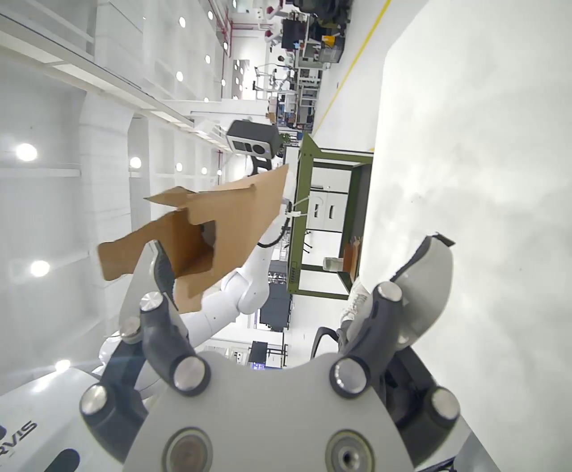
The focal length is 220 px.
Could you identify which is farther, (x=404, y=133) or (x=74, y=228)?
(x=74, y=228)

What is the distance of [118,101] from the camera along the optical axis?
3.656 m

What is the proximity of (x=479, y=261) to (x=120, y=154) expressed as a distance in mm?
5009

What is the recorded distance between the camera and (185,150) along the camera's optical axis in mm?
5361

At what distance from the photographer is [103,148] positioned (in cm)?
357.9

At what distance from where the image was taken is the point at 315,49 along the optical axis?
11.063ft

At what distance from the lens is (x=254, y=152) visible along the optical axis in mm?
294

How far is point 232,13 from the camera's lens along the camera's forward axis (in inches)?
225.84

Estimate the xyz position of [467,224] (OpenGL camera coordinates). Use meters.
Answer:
(0.238, -0.001, -0.253)

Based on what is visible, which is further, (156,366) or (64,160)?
(64,160)

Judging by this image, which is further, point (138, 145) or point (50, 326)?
point (138, 145)

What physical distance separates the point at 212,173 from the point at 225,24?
163.97 inches

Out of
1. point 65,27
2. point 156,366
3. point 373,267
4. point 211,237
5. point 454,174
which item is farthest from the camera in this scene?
point 65,27

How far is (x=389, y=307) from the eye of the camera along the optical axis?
0.072 metres

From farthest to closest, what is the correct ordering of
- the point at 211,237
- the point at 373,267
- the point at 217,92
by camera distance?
the point at 217,92
the point at 373,267
the point at 211,237

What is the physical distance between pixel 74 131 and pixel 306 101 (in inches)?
181.02

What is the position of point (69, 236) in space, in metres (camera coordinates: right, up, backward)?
(-3.368, -0.207, -3.290)

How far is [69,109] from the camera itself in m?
3.190

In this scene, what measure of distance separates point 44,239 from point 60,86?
92.99 inches

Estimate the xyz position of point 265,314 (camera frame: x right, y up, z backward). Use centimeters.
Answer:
(-24.6, -177.4, -415.7)

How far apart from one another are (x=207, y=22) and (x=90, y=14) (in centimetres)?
326.7

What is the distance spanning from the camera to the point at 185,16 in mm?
4790

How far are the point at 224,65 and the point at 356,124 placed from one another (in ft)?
18.216
